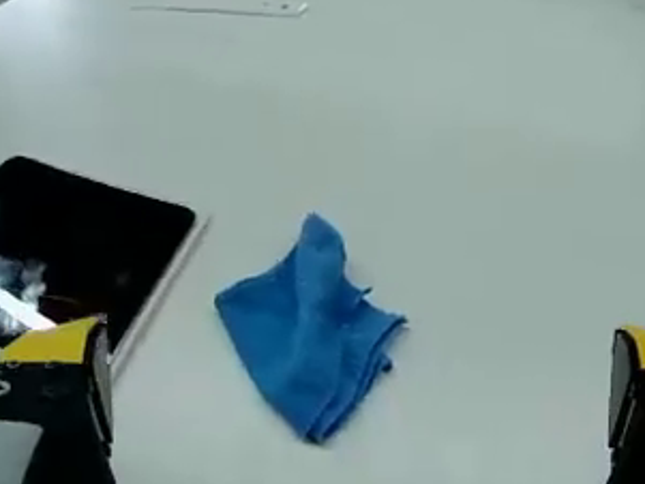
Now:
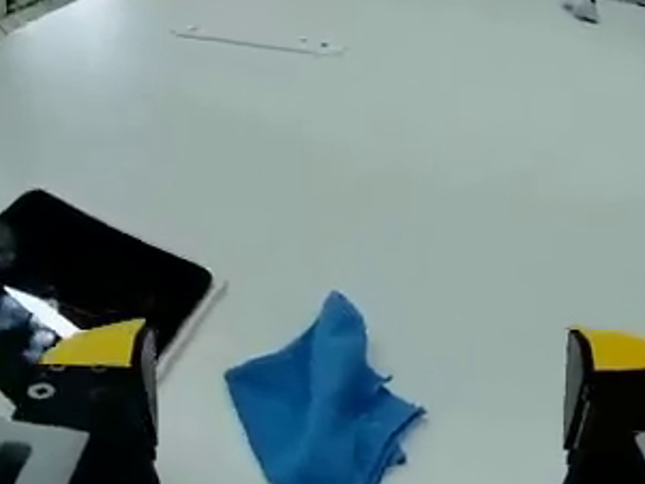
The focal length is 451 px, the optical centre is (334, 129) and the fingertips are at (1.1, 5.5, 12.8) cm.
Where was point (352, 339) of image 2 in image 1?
[331, 255]
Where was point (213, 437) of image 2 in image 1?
[204, 362]
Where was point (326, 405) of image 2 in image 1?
[314, 313]
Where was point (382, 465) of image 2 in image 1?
[371, 372]
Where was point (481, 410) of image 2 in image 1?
[458, 317]
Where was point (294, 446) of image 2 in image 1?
[285, 357]
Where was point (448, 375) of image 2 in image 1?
[424, 288]
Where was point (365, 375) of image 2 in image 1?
[345, 290]
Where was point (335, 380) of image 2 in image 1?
[319, 290]
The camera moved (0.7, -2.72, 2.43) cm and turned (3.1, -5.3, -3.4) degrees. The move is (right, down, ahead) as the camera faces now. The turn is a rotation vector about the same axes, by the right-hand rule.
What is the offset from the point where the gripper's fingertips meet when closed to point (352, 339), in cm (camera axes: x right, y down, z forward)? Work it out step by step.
Same point in image 1: (331, 255)
Lens distortion: too large to triangulate
Estimated depth: about 21.5 cm
Right of the camera: about 0.9 cm
Down from the camera: about 10.9 cm
Offset = (right, down, depth) - fingertips = (0.9, 10.9, 21.5) - (1.1, 5.5, 12.8) = (-0.2, 5.4, 8.7) cm
Between the fingers? no
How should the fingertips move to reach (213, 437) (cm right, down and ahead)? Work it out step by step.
Same point in image 1: (204, 362)
Lens distortion: too large to triangulate
Estimated depth: about 19.1 cm
Right of the camera: about -6.4 cm
Down from the camera: about 16.3 cm
Offset = (right, down, depth) - fingertips = (-6.4, 16.3, 19.1) - (1.1, 5.5, 12.8) = (-7.5, 10.8, 6.3) cm
Between the fingers? no
